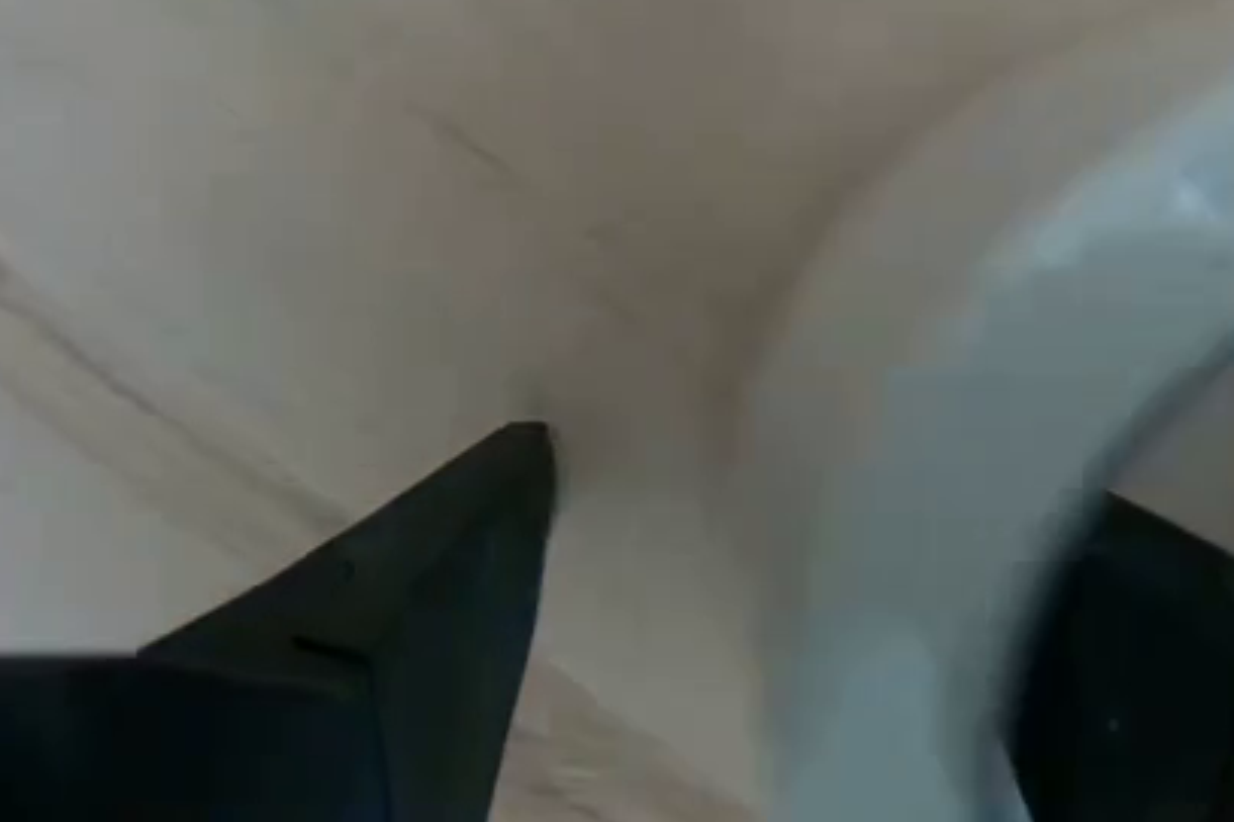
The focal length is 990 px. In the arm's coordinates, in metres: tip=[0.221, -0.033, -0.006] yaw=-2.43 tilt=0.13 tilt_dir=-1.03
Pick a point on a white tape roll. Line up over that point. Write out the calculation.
White tape roll: at (1102, 377)
Going straight down, the gripper lands at: (742, 447)
Error right in the picture ≈ 0.024 m
Error up in the picture ≈ 0.019 m
Picture right, in the arm's axes = (cos(yaw), sin(yaw)) = (cos(-2.43), sin(-2.43)) = (-0.757, -0.653)
Picture up, in the arm's axes = (-sin(yaw), cos(yaw)) = (0.653, -0.757)
Move = error right × picture right + error up × picture up = 0.024 × (-0.757, -0.653) + 0.019 × (0.653, -0.757) = (-0.006, -0.030) m
Target = tip + move = (0.221, -0.033) + (-0.006, -0.030) = (0.215, -0.063) m
Length of the move = √((-0.006)² + (-0.030)²) = 0.031 m
Already lined up (within 0.02 m)? 0.031 ≥ 0.02, so no
